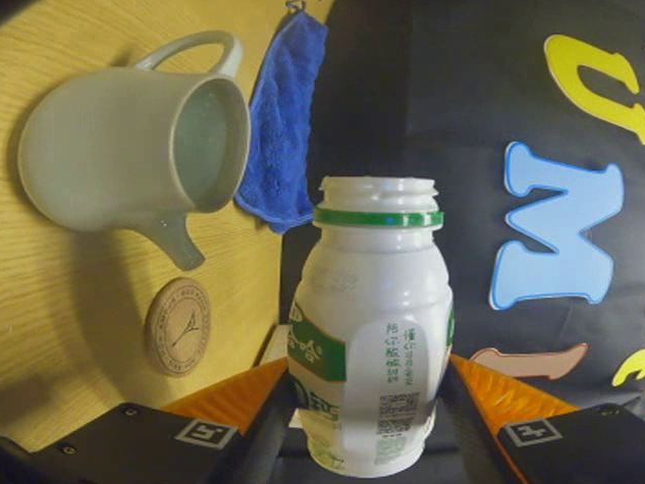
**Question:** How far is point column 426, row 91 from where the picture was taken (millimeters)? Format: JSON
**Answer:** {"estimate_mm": 469}

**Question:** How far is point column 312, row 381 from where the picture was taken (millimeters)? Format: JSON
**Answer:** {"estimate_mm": 102}

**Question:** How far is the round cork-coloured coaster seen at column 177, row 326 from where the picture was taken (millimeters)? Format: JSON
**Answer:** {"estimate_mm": 206}

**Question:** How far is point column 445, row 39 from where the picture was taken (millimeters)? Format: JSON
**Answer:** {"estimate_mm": 446}

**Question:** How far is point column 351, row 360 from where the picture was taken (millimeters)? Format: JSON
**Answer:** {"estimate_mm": 92}

